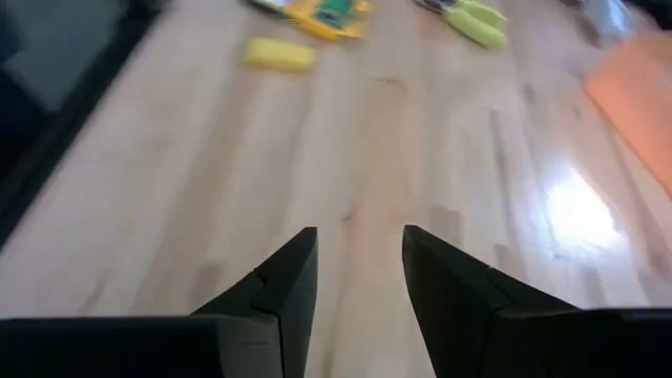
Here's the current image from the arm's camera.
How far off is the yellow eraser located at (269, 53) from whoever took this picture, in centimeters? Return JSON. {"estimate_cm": 28.4}
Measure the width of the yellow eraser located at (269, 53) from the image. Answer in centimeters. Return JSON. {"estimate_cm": 2.4}
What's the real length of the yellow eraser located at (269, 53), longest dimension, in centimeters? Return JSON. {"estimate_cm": 5.7}
